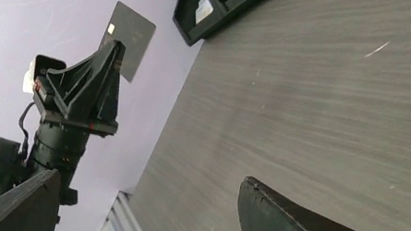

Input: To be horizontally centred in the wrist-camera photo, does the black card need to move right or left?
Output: right
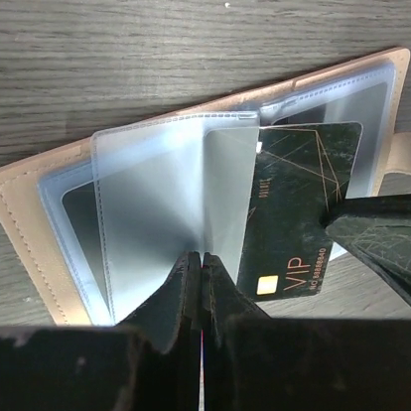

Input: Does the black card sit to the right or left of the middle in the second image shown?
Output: right
